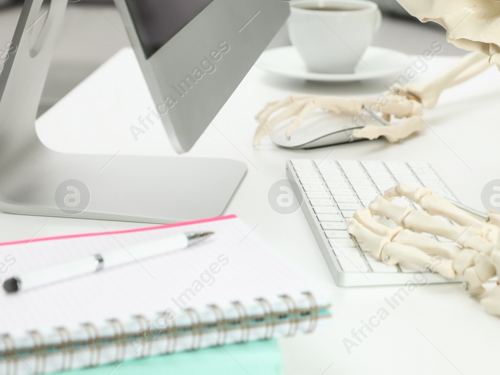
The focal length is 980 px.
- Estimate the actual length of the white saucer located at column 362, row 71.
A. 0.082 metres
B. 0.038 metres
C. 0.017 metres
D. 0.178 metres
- D.
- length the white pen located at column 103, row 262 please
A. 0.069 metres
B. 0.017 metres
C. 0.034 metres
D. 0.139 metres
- D.
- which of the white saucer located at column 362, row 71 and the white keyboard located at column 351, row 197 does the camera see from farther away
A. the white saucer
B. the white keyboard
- A.
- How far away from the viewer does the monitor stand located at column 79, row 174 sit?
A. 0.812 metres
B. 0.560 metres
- A.
